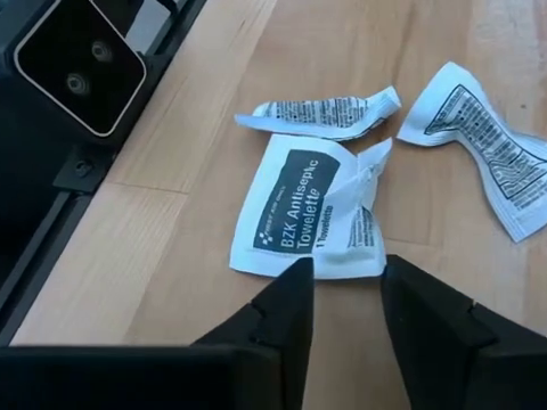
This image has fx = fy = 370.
If the narrow strip were nudged slightly to the right in the image, would the gap between it and the twisted packet @ (500,144) in the photo shrink?
1) yes
2) no
1
If grasping right here misses the twisted packet @ (500,144), should the retry be further to the left or right in the camera view?
1) right
2) left
1
